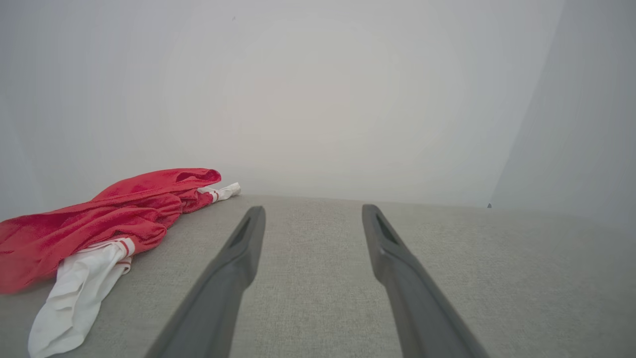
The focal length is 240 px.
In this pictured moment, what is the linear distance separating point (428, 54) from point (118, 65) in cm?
68.6

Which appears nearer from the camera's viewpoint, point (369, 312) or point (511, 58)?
point (369, 312)

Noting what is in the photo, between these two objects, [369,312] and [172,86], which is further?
[172,86]

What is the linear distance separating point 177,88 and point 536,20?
2.753 ft

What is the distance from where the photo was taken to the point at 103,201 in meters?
0.28

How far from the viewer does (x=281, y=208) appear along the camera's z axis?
422 mm

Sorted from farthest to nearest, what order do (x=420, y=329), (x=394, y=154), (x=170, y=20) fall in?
(x=394, y=154) > (x=170, y=20) > (x=420, y=329)

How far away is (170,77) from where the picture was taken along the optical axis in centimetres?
52.5

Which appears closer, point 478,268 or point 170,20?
point 478,268

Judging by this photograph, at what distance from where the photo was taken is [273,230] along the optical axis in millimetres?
361

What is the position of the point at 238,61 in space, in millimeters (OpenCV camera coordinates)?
(-171, -241, 525)

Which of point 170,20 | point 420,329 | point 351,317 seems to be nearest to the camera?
point 420,329

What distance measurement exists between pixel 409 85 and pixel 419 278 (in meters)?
0.59

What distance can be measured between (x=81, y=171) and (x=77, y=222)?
0.51m

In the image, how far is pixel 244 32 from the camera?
0.50m

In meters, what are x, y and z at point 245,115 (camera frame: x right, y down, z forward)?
(-0.169, -0.133, 0.574)

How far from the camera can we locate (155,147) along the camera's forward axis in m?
0.59

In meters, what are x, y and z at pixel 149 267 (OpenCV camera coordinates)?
(-0.213, 0.121, 0.302)

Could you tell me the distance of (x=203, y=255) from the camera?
31.6 cm

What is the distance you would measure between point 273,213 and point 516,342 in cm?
33.7

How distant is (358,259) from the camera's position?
30.1 cm

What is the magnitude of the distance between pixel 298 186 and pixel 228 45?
367mm

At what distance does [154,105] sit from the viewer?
548 mm
